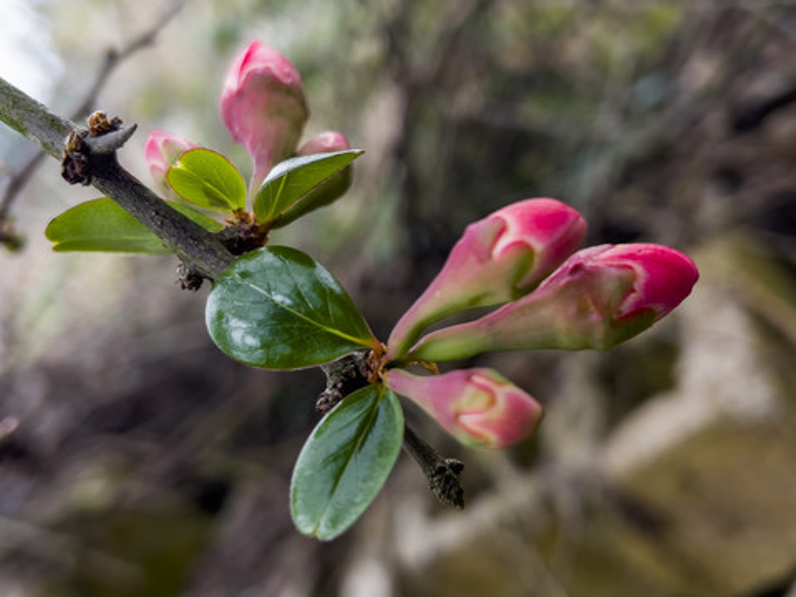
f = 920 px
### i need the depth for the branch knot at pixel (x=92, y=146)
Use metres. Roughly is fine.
0.08 metres

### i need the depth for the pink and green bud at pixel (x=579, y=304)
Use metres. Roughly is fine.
0.09 metres

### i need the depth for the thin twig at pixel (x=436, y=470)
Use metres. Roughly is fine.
0.08 metres

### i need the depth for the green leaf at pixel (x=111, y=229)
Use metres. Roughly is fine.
0.09 metres

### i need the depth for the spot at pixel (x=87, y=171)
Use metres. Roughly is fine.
0.08 metres

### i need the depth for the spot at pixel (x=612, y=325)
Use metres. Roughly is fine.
0.09 metres

